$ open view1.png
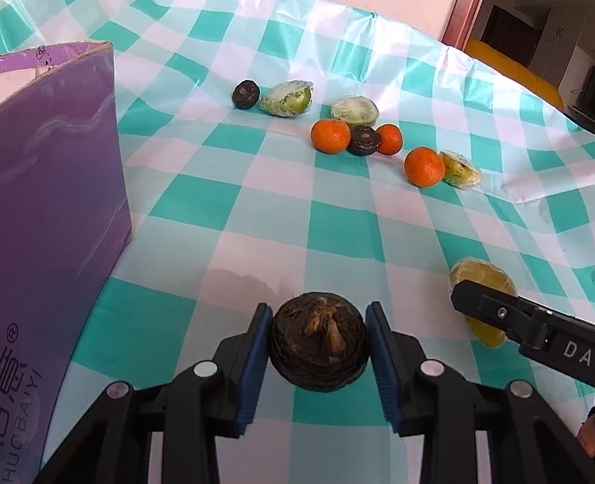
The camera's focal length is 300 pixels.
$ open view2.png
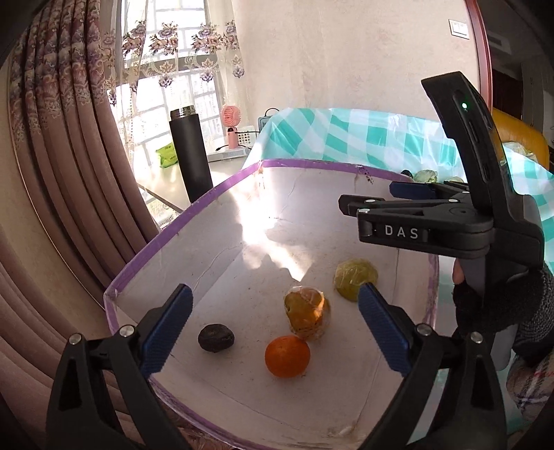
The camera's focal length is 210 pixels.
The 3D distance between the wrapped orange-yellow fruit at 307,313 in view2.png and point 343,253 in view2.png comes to 6.1 inches.
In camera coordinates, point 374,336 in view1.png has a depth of 3.8 inches.
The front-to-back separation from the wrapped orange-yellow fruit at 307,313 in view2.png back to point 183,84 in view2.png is 24.6 inches.
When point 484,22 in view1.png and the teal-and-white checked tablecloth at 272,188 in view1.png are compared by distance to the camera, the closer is the teal-and-white checked tablecloth at 272,188 in view1.png.
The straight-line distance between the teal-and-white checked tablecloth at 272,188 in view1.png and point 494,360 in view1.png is 8.4 inches.
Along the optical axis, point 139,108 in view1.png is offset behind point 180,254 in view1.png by 4.5 inches.
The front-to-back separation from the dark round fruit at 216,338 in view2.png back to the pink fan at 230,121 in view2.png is 21.0 inches.
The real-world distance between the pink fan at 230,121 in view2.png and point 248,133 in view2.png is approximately 4.0 inches.
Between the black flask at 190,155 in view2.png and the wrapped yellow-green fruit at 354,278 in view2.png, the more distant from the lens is the black flask.
